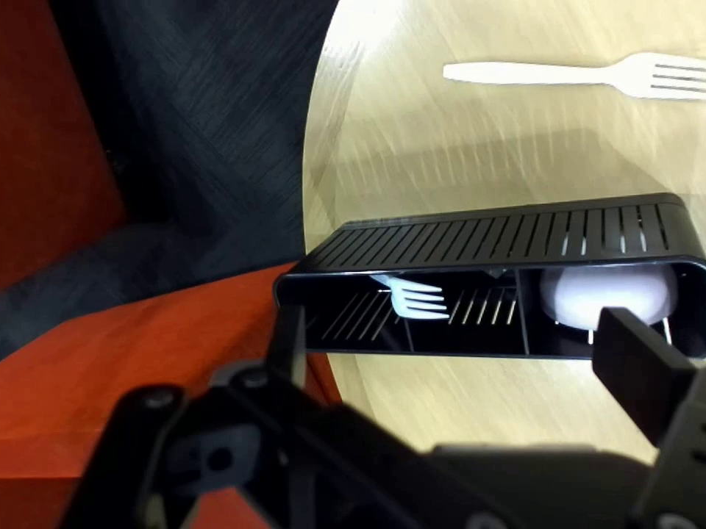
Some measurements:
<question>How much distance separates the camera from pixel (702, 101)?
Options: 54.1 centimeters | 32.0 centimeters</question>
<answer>32.0 centimeters</answer>
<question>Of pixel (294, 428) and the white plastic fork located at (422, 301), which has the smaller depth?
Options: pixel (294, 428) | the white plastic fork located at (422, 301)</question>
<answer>pixel (294, 428)</answer>
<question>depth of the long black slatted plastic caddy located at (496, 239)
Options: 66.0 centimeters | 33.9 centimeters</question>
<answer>33.9 centimeters</answer>
